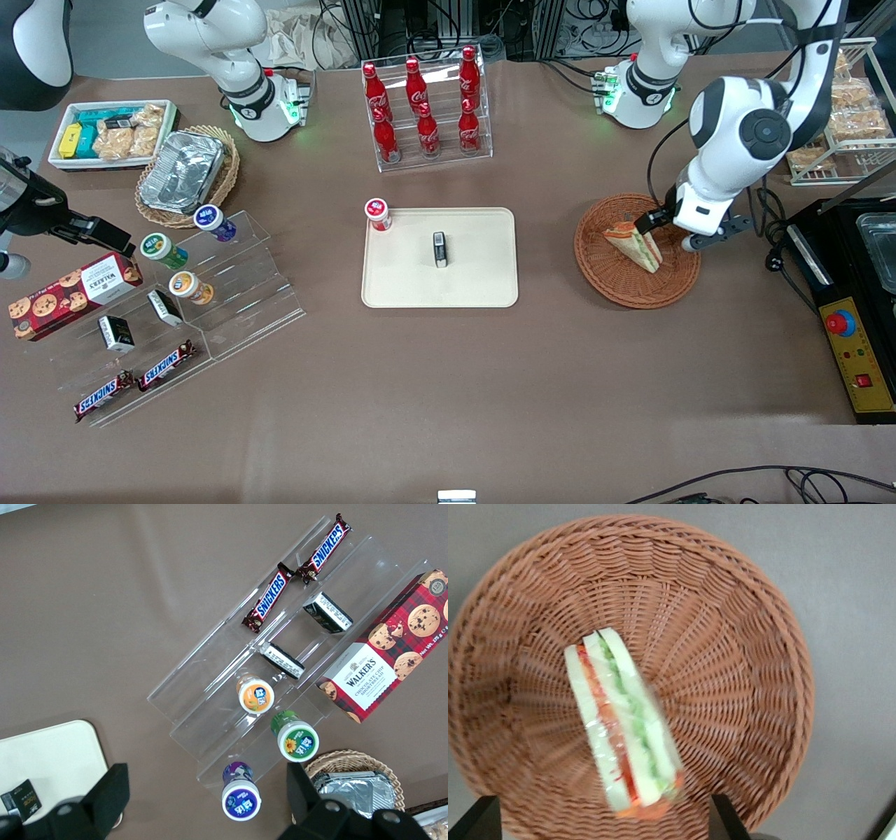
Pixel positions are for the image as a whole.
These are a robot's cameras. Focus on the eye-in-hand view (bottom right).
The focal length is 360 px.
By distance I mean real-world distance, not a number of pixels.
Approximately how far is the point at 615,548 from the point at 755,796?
0.755 ft

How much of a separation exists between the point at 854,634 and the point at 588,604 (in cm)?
23.6

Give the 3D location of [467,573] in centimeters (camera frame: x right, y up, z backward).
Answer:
(-17.8, 8.6, -30.1)

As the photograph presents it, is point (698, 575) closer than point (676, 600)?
Yes

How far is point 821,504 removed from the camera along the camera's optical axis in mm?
304

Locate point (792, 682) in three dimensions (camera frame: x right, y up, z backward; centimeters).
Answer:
(9.3, -0.8, -28.1)

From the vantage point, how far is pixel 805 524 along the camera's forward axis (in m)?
0.306

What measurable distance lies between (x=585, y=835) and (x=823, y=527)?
33.9cm

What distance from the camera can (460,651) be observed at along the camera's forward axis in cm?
26.2

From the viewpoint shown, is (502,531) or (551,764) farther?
(551,764)

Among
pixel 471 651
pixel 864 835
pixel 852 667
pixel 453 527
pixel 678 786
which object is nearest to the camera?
pixel 678 786

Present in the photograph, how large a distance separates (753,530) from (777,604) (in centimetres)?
7.9

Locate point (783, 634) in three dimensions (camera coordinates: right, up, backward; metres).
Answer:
(0.082, 0.027, -0.270)

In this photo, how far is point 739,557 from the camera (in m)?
0.258

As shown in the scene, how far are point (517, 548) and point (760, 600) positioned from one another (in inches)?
7.06

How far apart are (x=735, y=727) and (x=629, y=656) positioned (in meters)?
0.130

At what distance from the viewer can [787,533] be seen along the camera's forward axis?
1.007 ft

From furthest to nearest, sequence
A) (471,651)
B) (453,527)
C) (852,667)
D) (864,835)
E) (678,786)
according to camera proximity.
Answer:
(864,835)
(852,667)
(453,527)
(471,651)
(678,786)

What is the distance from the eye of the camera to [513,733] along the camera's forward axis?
31.8 centimetres

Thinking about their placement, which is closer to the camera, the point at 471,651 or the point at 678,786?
the point at 678,786

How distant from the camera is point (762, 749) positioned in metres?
0.312

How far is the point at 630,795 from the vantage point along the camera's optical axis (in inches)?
8.95

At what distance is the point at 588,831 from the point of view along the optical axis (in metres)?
0.319
